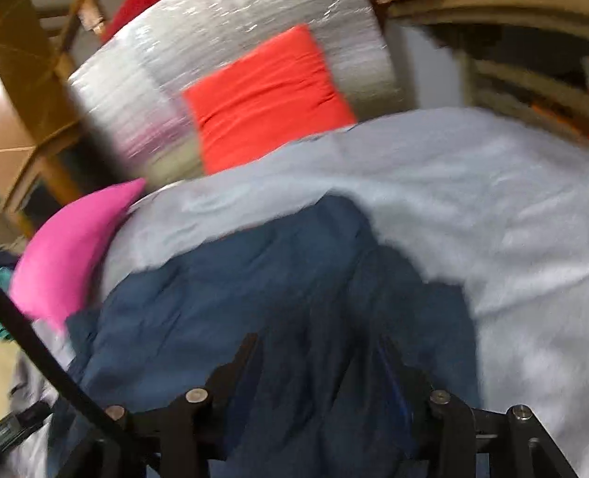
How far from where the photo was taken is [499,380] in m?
0.138

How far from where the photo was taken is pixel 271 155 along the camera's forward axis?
61.2 cm

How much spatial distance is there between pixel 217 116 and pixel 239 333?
2.325ft

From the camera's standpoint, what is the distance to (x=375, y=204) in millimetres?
325

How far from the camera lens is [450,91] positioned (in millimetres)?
785

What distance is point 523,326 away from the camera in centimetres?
15.4

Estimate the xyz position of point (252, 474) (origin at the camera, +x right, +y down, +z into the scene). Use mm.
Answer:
(-27, 130, 120)

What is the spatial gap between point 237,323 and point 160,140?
0.920 meters

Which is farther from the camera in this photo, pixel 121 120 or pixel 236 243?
pixel 121 120

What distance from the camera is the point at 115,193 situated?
58.4 cm

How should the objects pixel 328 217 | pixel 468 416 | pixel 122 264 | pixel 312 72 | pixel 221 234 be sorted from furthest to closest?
1. pixel 312 72
2. pixel 122 264
3. pixel 221 234
4. pixel 328 217
5. pixel 468 416

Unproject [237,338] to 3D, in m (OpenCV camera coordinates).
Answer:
(-0.041, 0.070, 0.193)

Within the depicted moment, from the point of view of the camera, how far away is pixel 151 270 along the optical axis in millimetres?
285

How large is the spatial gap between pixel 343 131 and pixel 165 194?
42.1cm

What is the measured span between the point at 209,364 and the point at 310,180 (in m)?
0.311

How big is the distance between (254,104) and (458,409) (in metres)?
0.767

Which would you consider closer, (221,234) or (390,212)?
(390,212)

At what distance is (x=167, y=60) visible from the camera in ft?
2.364

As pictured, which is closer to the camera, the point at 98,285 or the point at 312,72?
the point at 98,285

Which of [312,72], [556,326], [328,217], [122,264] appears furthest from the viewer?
[312,72]

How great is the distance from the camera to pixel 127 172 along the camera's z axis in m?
0.950

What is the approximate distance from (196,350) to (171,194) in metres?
0.502

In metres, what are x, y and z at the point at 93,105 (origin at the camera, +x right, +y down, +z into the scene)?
(-0.721, -0.492, 0.759)
